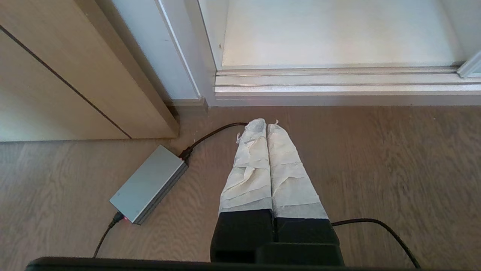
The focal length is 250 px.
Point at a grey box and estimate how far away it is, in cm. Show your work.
Position in the image: (136, 200)
Opposite edges: (123, 213), (176, 156)
Size in the image = sqrt((176 - 123)^2 + (213 - 156)^2) = 78 px
Real size ≈ 20.4 cm
Distance from the camera = focal length * real size / size in the image = 250 * 20.4 / 78 = 65.4 cm
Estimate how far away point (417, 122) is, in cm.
76.3
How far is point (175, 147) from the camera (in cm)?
78.1
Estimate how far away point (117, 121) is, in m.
0.67
